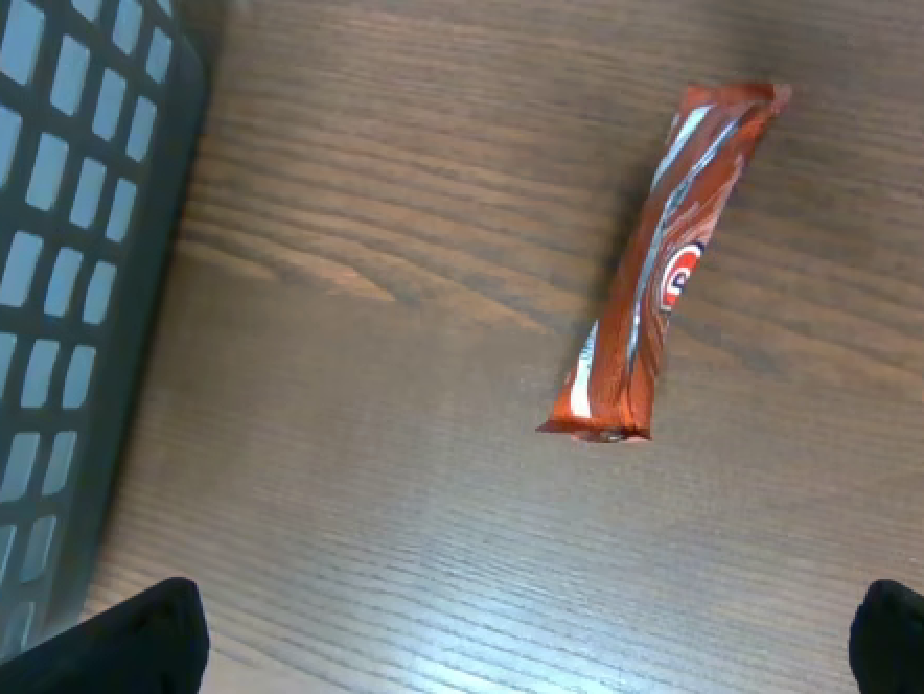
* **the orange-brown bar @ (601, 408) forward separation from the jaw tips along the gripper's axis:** 17 cm.
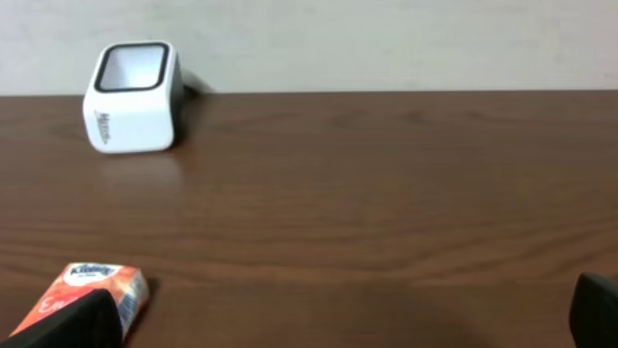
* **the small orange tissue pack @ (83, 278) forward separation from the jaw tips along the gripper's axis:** 16 cm.
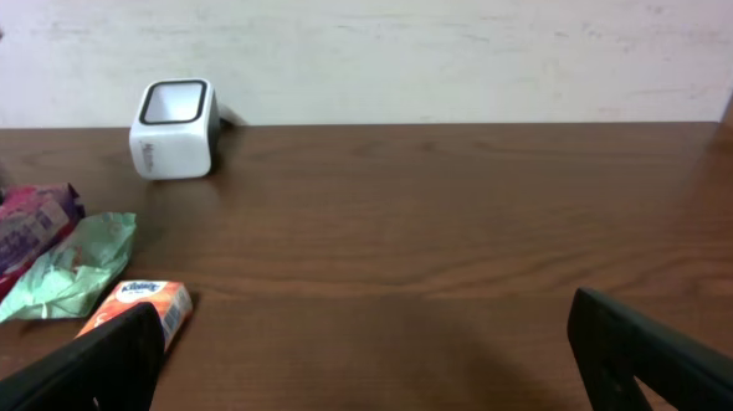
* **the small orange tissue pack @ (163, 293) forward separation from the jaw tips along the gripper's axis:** 16 cm.
